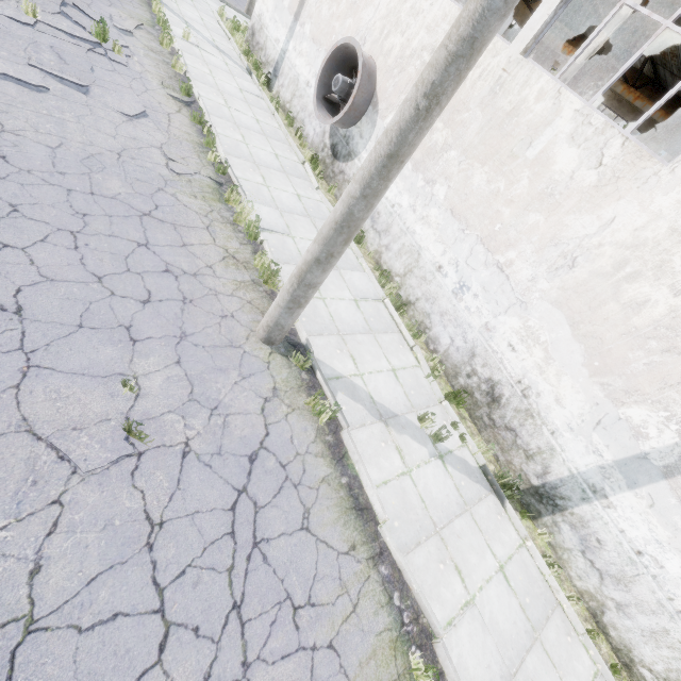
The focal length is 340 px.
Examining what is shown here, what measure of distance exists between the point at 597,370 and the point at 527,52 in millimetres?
6517

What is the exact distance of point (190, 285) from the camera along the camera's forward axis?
19.3 feet

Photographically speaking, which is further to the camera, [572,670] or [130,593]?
[572,670]

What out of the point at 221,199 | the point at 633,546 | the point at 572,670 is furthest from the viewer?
the point at 221,199

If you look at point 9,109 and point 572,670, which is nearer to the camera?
point 572,670

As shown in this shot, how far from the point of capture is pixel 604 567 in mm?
6168

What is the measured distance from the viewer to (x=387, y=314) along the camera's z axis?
877 centimetres

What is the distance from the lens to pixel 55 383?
13.0 feet

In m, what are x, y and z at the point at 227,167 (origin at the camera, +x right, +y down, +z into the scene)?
(-2.77, -4.22, 8.31)

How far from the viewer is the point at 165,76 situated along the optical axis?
32.5 feet

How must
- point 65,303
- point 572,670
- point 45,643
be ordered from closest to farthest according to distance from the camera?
point 45,643, point 65,303, point 572,670

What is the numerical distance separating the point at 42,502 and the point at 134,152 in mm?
6867

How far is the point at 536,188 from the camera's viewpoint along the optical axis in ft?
22.2

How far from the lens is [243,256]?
705 centimetres

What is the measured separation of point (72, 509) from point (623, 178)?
8996mm

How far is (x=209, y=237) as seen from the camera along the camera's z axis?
6.83 metres

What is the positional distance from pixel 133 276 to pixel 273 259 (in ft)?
9.11

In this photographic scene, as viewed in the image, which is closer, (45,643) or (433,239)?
(45,643)

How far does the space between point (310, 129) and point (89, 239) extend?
31.2 ft

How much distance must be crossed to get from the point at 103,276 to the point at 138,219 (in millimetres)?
1584

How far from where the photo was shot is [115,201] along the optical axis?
6.07 metres

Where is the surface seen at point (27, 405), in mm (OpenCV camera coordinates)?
(-3397, 709, 3691)

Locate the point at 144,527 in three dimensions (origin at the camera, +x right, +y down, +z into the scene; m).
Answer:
(-2.09, 1.98, 3.62)
